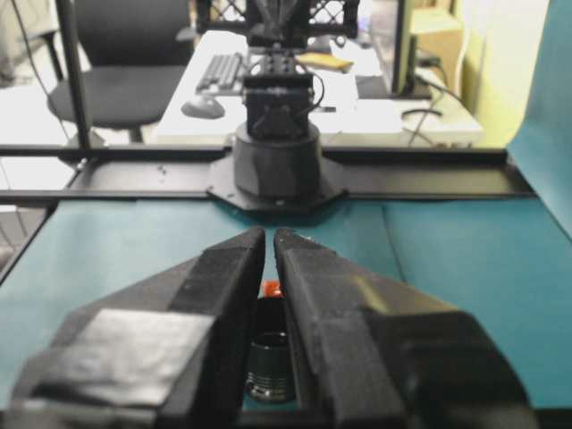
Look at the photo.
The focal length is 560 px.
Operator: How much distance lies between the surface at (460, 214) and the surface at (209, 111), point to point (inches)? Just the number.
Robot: 26.3
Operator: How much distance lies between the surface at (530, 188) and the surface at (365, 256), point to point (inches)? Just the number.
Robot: 14.2
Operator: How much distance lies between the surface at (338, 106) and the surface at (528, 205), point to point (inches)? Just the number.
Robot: 23.5
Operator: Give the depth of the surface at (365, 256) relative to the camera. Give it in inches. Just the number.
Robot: 27.8
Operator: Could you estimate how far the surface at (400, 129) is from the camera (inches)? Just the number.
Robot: 46.6
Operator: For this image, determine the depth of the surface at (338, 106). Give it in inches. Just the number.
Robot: 51.9
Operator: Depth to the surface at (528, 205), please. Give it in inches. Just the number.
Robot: 33.3
